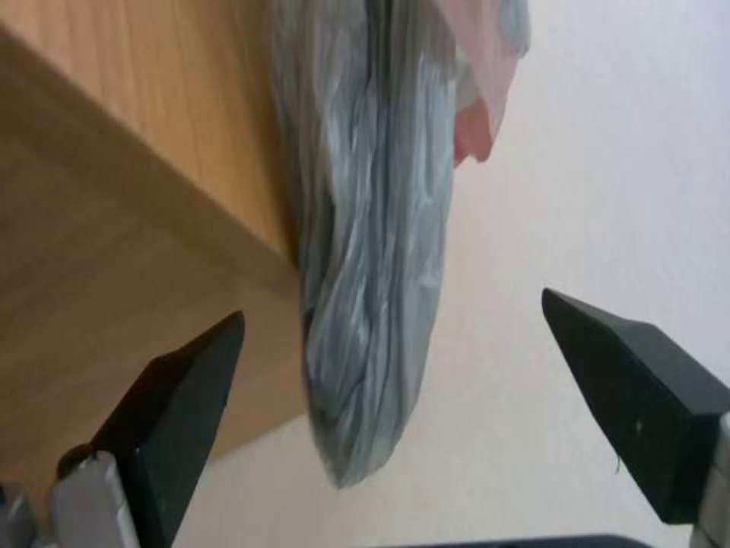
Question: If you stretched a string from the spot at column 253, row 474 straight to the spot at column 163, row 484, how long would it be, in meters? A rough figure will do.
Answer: 0.28

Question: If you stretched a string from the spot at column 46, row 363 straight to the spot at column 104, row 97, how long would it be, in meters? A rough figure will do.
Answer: 0.09

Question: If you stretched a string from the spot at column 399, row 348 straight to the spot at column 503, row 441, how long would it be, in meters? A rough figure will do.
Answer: 0.21

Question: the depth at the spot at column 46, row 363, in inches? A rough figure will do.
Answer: 5

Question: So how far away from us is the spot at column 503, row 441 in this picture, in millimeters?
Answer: 278

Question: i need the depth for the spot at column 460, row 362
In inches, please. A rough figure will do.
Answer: 12

